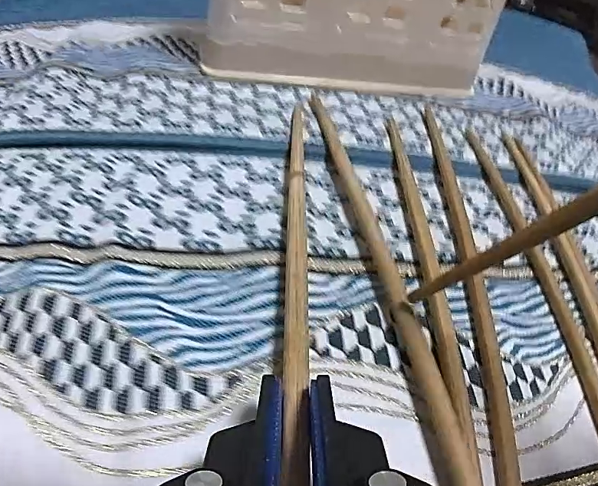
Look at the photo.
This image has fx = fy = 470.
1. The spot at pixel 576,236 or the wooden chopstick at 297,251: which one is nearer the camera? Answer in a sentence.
Comparing how far the spot at pixel 576,236 and the wooden chopstick at 297,251 are from the camera, the nearer is the wooden chopstick at 297,251.
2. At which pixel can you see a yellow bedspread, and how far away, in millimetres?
I can't spot any yellow bedspread.
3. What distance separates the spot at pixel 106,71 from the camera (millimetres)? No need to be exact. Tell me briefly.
The depth of the spot at pixel 106,71 is 257 millimeters.
